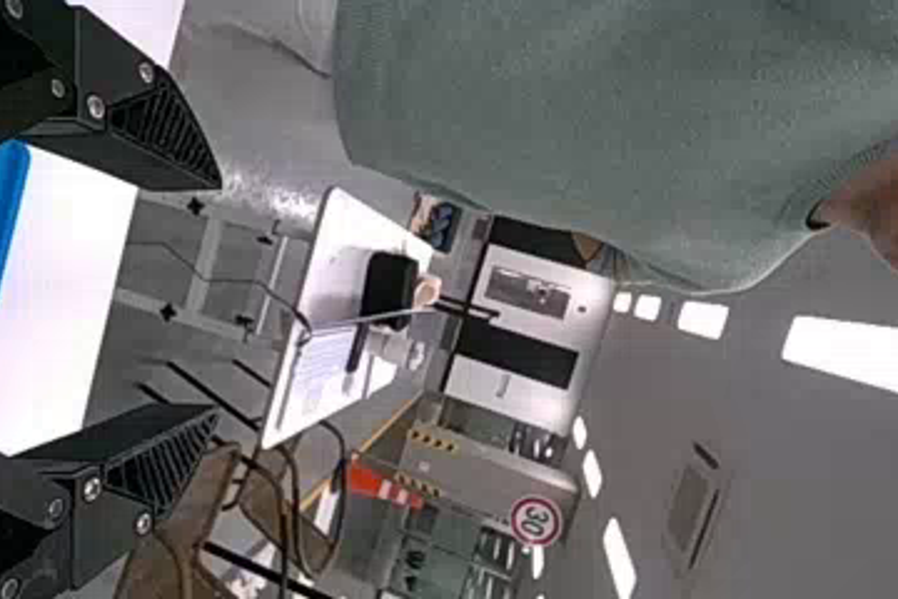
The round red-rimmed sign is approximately forty-three centimetres in width.
